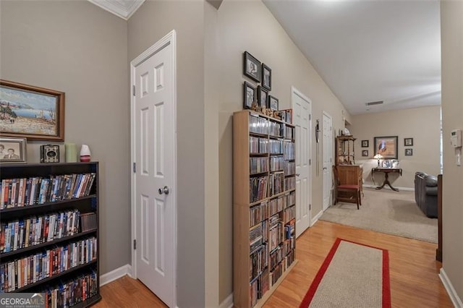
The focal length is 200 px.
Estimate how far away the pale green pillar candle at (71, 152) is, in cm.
157.6
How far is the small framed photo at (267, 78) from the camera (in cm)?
210.9
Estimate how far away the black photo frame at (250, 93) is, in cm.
183.9
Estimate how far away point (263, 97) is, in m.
2.02
